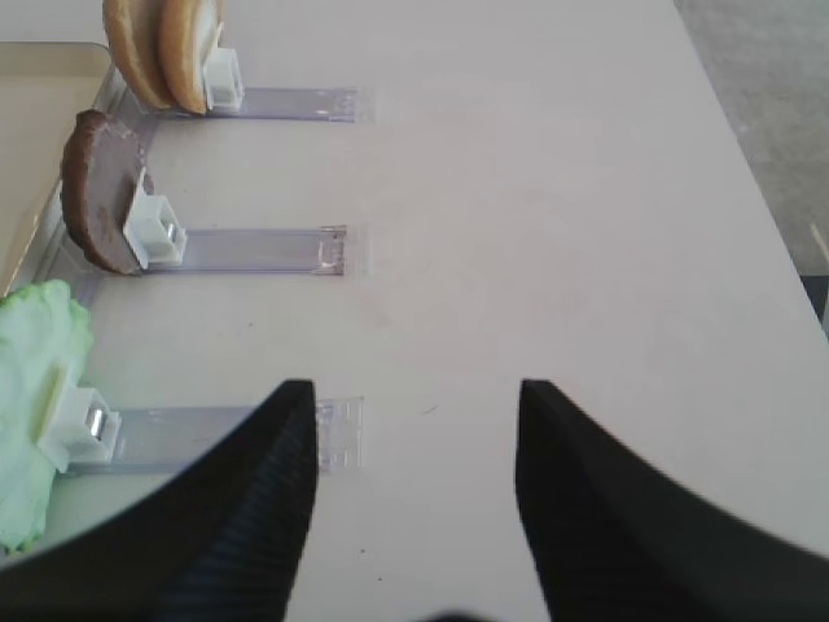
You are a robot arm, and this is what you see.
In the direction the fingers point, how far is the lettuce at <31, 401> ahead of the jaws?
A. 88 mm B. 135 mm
B.

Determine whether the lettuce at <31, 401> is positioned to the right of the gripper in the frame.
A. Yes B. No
B.

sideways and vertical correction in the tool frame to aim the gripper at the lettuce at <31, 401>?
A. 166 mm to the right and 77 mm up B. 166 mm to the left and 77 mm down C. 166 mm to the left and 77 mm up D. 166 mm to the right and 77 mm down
B.

